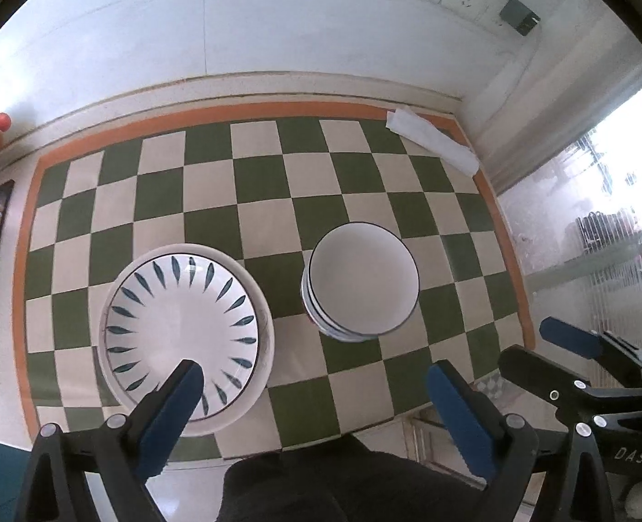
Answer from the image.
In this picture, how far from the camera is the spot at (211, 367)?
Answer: 27.0 cm
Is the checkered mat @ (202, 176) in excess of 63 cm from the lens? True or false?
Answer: false
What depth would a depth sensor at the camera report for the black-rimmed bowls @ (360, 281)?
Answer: 26.8 cm
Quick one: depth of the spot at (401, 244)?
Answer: 28.0 cm
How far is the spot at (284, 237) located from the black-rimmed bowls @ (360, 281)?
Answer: 13.8 cm
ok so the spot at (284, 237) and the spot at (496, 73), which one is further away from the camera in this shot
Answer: the spot at (496, 73)
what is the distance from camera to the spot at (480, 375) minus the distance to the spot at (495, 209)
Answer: -12.1 cm
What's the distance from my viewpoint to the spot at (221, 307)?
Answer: 29.1 cm
